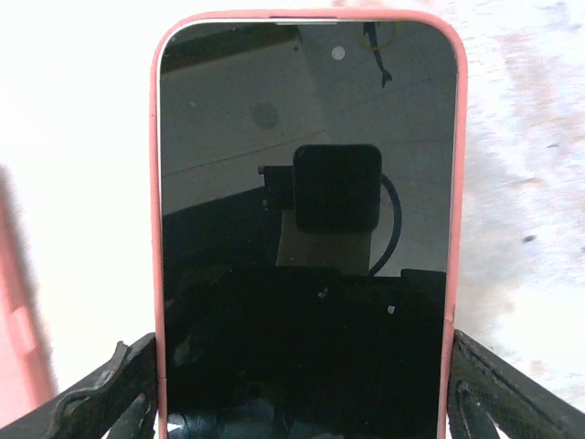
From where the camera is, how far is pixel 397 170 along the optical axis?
0.268 ft

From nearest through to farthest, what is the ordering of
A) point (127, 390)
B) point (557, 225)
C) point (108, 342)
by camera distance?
1. point (127, 390)
2. point (557, 225)
3. point (108, 342)

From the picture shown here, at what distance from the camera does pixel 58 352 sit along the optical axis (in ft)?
0.585

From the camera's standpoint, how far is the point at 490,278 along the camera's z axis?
118 mm

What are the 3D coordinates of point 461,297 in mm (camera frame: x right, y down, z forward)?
(56, 26, 121)

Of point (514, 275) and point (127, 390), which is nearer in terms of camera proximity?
point (127, 390)

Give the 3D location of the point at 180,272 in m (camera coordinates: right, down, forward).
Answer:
(-0.028, 0.012, 0.086)

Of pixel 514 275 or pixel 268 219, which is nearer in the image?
pixel 268 219

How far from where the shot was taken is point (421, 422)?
0.278 ft

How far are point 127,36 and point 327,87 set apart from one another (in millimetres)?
136

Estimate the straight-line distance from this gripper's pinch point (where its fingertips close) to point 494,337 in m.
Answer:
0.067

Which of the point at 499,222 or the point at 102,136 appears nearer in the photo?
the point at 499,222

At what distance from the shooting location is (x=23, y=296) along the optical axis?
18.5cm

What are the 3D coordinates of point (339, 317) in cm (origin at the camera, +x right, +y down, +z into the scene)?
(1.0, 2.3, 8.4)

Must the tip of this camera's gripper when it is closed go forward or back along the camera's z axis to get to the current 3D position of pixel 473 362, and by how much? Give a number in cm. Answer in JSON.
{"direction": "back", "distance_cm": 1.9}

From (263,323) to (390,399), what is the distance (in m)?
0.035

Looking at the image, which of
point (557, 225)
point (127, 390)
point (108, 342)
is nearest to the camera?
point (127, 390)

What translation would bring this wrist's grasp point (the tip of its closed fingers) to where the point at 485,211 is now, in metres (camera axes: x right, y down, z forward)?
(0.061, -0.037, 0.024)

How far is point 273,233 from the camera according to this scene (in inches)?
3.31

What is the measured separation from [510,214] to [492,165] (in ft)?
0.057

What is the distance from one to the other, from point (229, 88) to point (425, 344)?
7.5 cm

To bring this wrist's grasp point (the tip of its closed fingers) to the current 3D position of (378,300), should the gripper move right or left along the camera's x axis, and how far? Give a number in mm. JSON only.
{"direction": "right", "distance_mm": 17}

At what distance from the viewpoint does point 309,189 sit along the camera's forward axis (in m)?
0.083

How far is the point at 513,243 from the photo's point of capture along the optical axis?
0.116 meters

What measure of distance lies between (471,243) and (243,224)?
8.0cm

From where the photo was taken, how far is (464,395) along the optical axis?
8.1 cm

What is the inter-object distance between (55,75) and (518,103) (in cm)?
21.1
